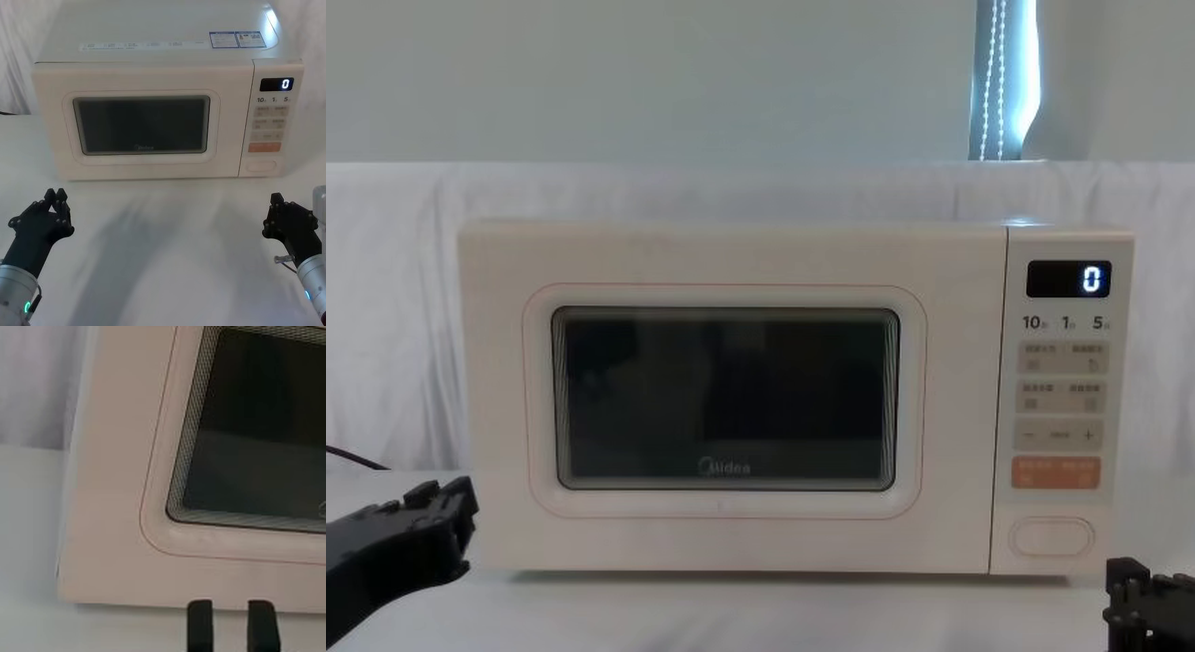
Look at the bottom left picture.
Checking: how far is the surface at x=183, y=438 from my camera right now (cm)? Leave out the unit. 30.6
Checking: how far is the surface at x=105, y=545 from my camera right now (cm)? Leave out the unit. 32.8
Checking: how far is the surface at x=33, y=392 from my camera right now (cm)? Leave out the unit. 61.7
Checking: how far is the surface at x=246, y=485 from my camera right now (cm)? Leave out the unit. 33.1
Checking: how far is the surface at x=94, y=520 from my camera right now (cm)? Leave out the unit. 31.9
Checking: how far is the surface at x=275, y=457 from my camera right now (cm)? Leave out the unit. 32.5
